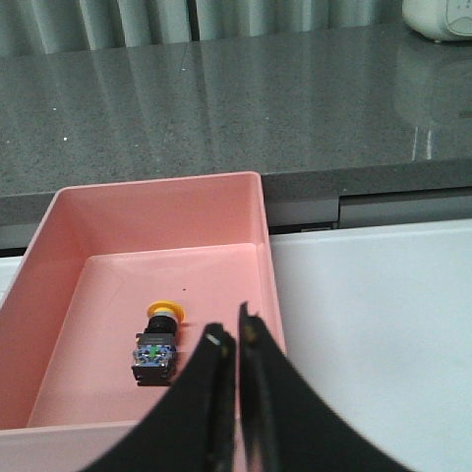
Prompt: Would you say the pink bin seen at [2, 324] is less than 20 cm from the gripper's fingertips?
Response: nope

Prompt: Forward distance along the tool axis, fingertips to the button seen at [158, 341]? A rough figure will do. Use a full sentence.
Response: The button seen at [158, 341] lies ahead of the gripper tips, along the gripper axis, by 29 cm.

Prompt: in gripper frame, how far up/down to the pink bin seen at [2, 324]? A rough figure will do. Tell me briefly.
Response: It's 15 cm down in the gripper's frame.

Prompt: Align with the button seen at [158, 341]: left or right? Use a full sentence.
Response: Horizontally, the button seen at [158, 341] is offset from the gripper to the left.

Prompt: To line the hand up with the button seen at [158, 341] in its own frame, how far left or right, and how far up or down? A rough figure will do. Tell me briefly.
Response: Move the gripper 7 cm left and 19 cm down.

